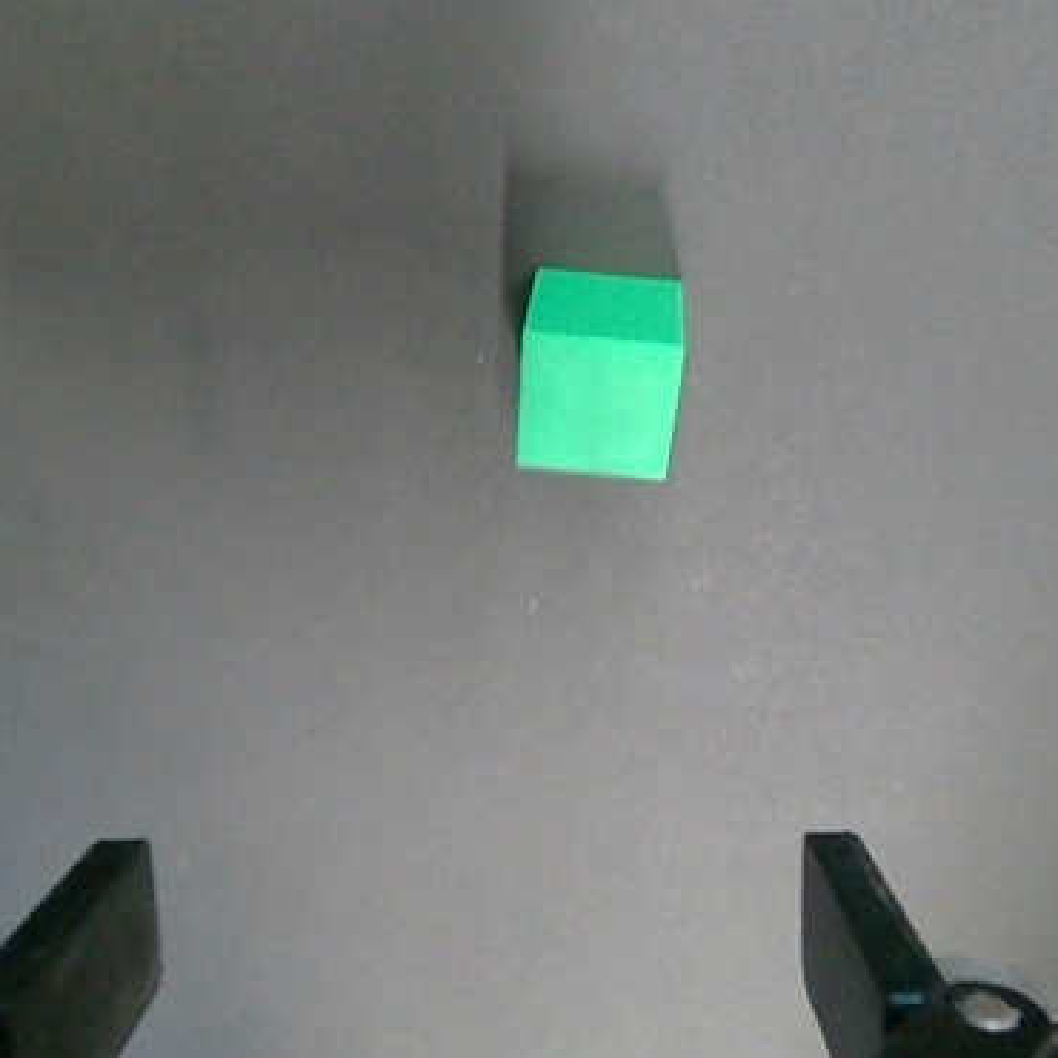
Would you mind estimating how wide the green cube is? (in millimetres) 34
what depth is the green cube at
(in millimetres) 240
